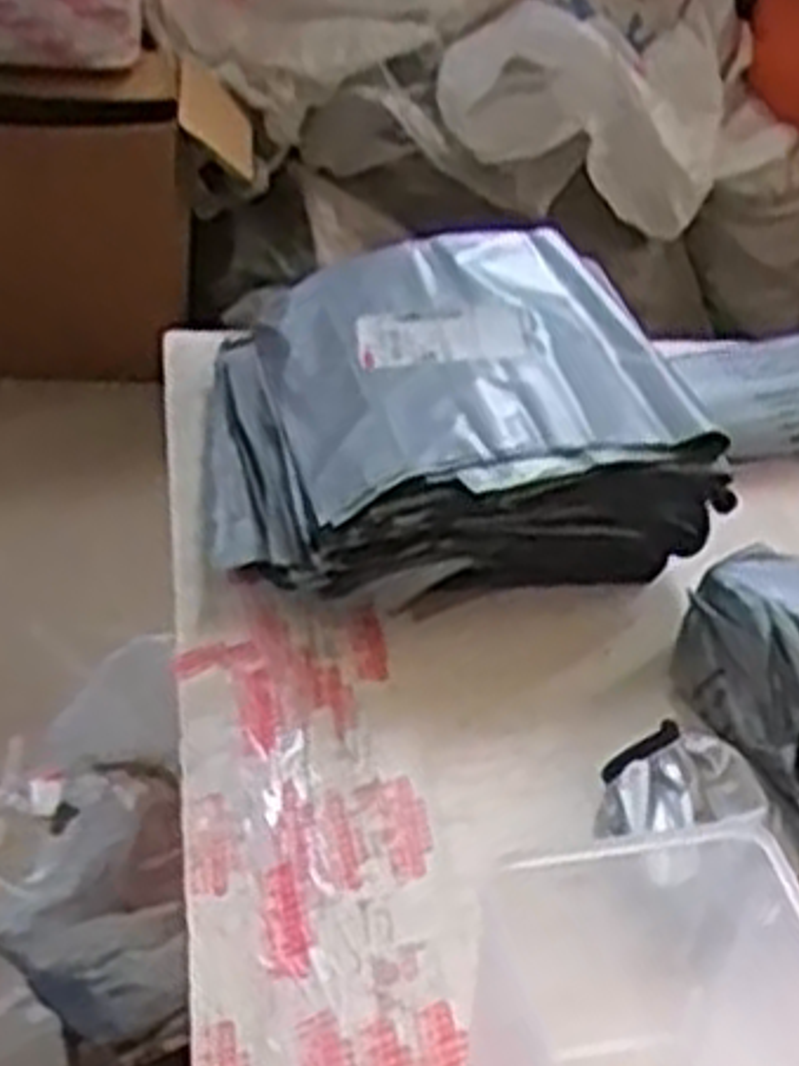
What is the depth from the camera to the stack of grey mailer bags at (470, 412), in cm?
119.0
